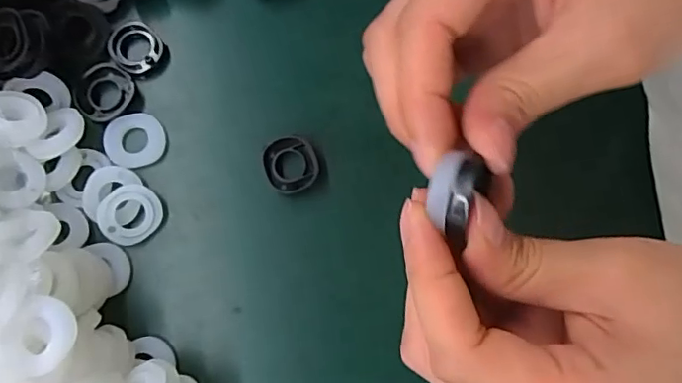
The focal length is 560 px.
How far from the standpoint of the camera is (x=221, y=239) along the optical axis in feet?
0.85

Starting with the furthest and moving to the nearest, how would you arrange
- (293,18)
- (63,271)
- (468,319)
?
(293,18) > (63,271) > (468,319)

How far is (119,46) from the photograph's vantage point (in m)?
0.27

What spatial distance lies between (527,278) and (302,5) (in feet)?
0.60

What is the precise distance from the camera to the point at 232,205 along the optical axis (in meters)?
0.26

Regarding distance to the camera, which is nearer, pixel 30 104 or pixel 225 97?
pixel 30 104

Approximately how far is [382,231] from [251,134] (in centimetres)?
7.6

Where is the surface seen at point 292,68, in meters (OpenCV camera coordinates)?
(-0.024, -0.059, 0.271)

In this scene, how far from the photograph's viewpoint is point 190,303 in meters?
0.25

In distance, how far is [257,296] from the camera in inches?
9.99

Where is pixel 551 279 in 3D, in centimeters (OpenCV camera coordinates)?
(5.7, 2.4, 15.2)

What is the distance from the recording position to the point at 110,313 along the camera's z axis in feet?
0.81

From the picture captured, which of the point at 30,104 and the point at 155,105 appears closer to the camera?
the point at 30,104

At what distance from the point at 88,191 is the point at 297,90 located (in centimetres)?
10.4

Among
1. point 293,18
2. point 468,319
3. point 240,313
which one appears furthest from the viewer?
point 293,18

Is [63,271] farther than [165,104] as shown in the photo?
No

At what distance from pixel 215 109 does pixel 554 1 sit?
164mm

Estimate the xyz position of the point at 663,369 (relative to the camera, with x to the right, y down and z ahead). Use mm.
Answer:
(76, 42, 133)

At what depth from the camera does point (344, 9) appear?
0.898ft

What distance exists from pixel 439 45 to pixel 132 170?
0.17 m

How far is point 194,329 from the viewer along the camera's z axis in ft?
0.82

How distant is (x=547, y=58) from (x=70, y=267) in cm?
19.6

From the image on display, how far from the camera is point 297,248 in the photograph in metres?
0.26
